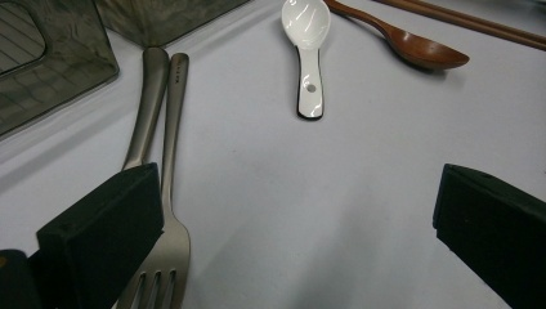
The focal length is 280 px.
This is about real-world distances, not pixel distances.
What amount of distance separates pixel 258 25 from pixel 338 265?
21.1cm

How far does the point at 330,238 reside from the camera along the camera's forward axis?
135mm

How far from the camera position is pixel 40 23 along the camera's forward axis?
137 millimetres

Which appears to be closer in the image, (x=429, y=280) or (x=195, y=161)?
(x=429, y=280)

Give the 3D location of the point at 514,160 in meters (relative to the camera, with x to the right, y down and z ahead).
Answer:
(0.156, 0.004, 0.180)

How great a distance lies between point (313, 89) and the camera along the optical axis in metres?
0.185

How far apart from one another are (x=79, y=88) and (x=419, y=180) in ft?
0.695

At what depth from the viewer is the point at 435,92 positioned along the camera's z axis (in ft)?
0.709

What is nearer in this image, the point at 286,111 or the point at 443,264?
the point at 443,264

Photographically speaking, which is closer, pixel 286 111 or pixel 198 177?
pixel 198 177

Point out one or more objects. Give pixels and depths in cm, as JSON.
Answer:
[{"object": "metal fork", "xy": [169, 193], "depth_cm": 13.9}]

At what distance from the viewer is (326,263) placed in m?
0.128

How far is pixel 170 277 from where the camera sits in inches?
4.54

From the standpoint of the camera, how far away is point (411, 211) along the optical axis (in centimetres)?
14.9

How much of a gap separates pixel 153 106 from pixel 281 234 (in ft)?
0.357

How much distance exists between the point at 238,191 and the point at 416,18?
0.906 ft

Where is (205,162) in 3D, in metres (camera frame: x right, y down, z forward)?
(-0.037, 0.005, 0.154)

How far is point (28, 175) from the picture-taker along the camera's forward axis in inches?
5.46
